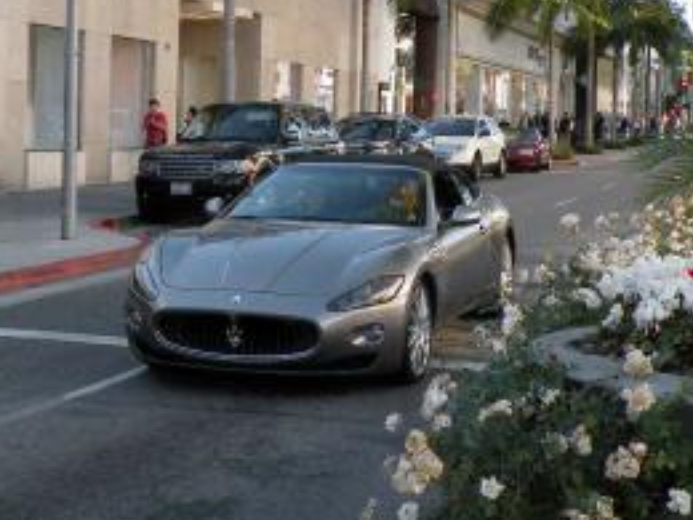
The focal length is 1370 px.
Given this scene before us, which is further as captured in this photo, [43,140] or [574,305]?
[43,140]

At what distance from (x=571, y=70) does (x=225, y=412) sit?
239 feet

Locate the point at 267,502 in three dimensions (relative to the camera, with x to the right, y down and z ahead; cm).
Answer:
(-34, 104, 607)

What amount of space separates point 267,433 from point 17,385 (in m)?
2.03

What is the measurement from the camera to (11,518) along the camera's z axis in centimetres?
575

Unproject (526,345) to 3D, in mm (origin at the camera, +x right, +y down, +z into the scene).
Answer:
(597, 279, 4621)

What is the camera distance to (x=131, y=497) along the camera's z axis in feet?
20.0

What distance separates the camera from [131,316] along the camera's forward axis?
326 inches

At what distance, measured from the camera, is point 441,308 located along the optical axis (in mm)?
8990

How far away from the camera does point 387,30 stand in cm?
4352

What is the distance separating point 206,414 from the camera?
7.65m

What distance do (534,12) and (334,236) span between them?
162 ft

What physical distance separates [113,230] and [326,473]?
12.1 m

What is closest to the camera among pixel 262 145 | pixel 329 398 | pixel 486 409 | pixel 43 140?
pixel 486 409

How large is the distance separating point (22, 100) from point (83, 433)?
17.1 m

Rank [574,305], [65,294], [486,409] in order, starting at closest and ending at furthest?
[486,409]
[574,305]
[65,294]

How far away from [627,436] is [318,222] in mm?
5032

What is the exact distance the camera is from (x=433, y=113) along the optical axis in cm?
5047

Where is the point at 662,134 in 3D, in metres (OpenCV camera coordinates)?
(1.22, -0.49, 5.29)

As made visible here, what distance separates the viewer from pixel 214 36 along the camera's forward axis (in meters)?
35.0

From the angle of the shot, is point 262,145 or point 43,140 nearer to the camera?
point 262,145

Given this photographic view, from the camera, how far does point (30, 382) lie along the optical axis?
8564 millimetres

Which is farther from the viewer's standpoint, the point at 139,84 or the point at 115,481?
the point at 139,84
